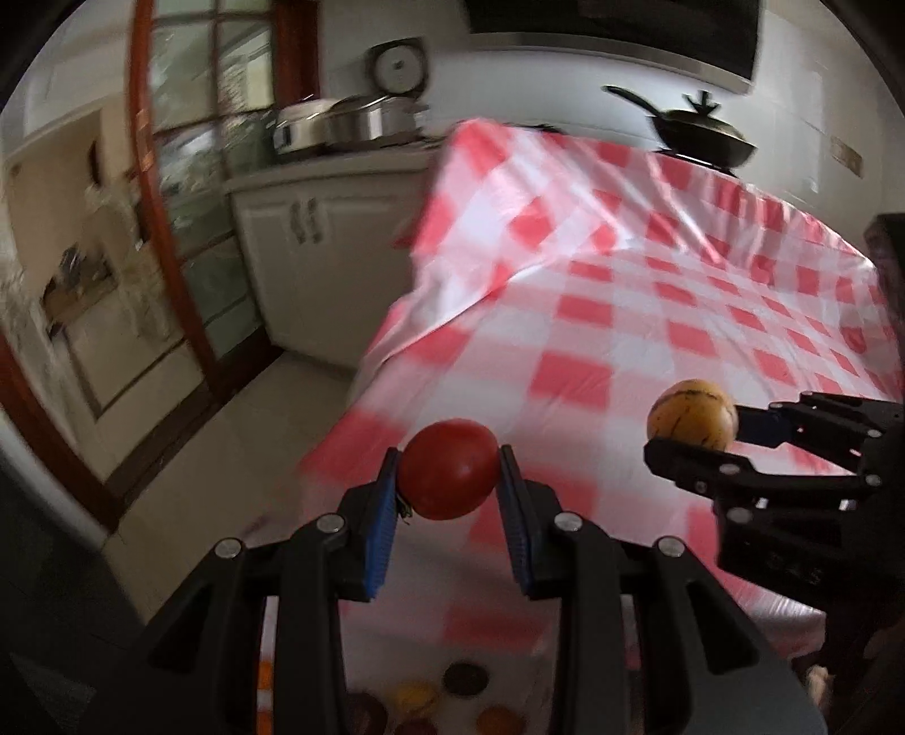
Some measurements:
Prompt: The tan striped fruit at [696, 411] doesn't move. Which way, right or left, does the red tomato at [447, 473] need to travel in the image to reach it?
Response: right

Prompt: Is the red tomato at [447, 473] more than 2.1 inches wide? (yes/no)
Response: No.

